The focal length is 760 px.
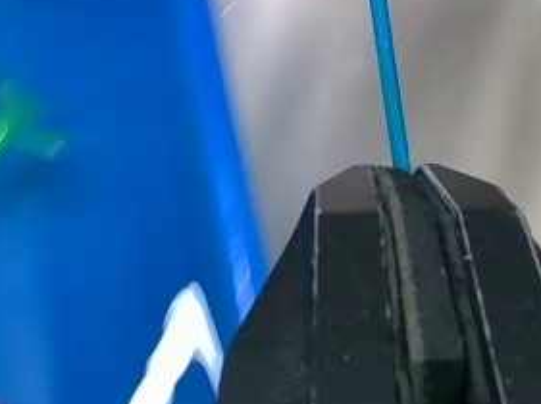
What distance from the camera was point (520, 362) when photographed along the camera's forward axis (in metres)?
0.06

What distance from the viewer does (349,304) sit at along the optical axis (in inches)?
2.48

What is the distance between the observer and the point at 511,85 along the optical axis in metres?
0.28

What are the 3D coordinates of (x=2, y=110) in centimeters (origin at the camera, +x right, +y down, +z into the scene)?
(-8.6, -2.9, 25.7)

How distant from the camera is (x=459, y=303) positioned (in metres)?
0.06

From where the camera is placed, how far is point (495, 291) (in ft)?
0.21

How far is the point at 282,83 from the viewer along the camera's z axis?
28.5cm

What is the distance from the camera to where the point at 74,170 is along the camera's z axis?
0.24 metres

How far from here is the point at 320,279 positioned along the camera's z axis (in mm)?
65

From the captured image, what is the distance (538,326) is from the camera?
61 mm

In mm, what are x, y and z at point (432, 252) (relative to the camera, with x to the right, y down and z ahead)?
(15, 5, 67)

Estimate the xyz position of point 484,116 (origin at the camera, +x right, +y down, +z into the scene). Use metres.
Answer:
(0.079, -0.032, 0.276)
